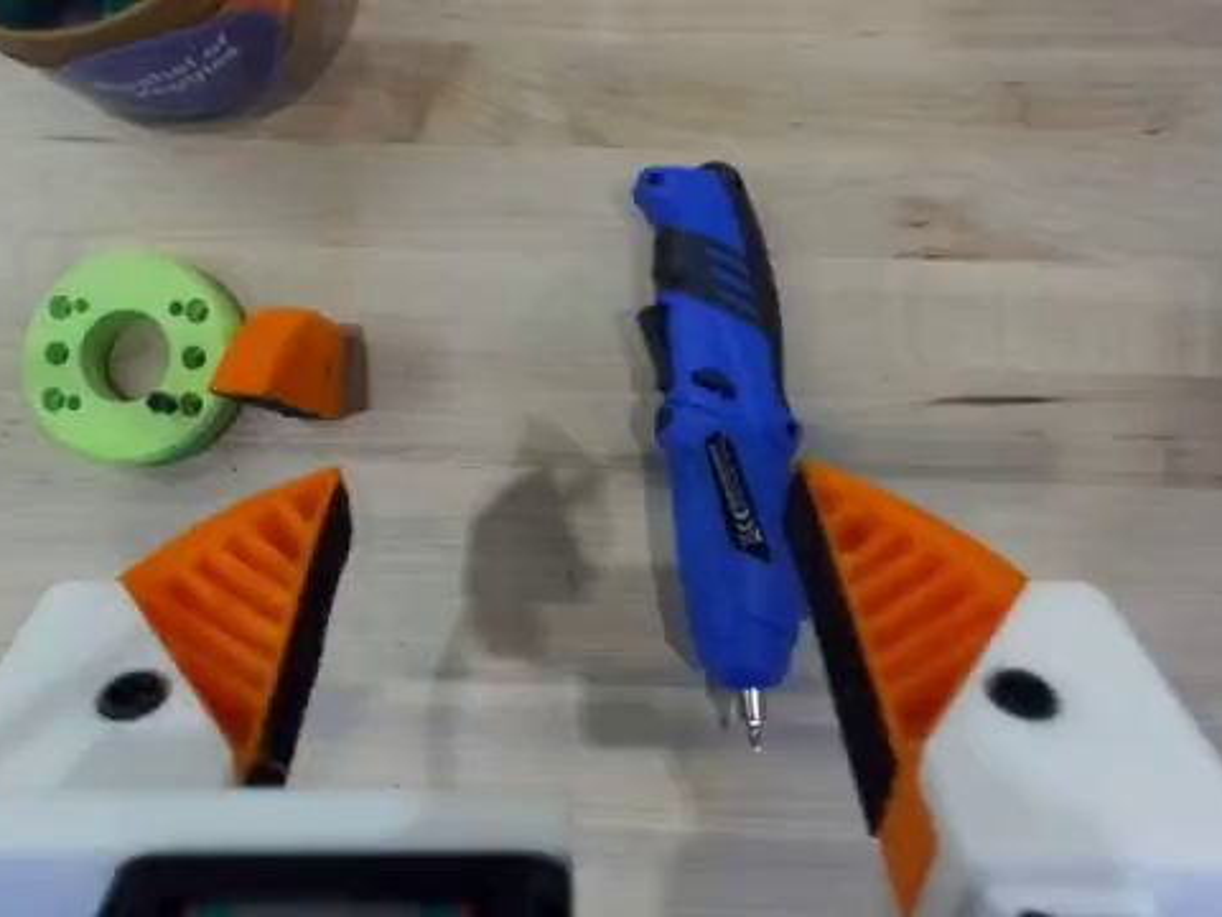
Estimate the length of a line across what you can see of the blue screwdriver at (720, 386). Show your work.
True span ≈ 19.9 cm
Opposite edges: (687, 169), (768, 687)
Span in the image = √((768 − 687)² + (687 − 169)²) = 524 px
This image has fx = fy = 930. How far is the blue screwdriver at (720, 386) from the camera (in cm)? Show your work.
Distance from the camera = focal length × true span / span in the image = 930 × 19.9 / 524 = 35.3 cm
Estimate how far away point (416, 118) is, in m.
0.404
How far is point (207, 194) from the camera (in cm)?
40.5
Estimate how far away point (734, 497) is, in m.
0.342
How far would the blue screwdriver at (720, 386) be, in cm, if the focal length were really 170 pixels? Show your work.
Distance from the camera = focal length × true span / span in the image = 170 × 19.9 / 524 = 6.5 cm
